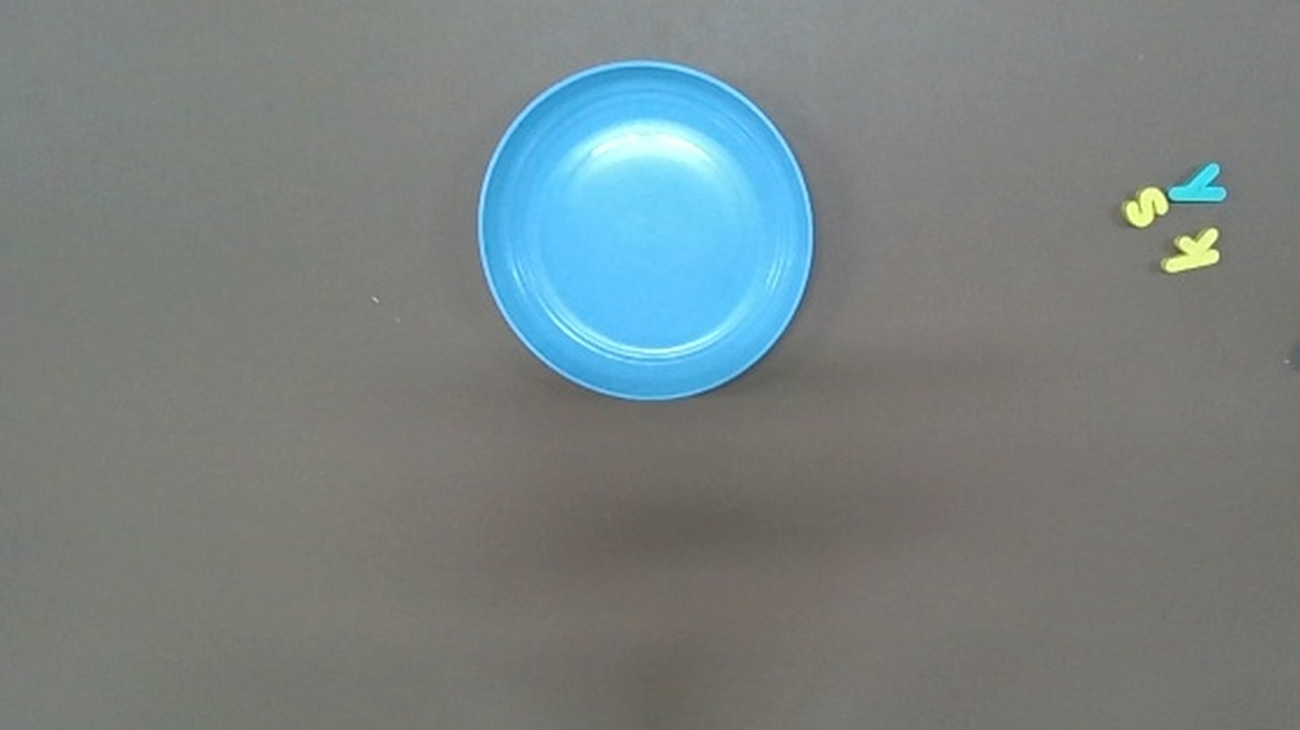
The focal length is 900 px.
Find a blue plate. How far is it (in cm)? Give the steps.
Location: (647, 232)
Endpoints: (646, 63), (646, 400)
Span in pixels = 400 - 63 = 337 px
Real span ≈ 19.7 cm
Distance from the camera = focal length * real span / span in pixels = 900 * 19.7 / 337 = 52.6 cm
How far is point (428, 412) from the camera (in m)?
0.583
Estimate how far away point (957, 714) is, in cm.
65.3
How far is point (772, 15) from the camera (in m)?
0.514
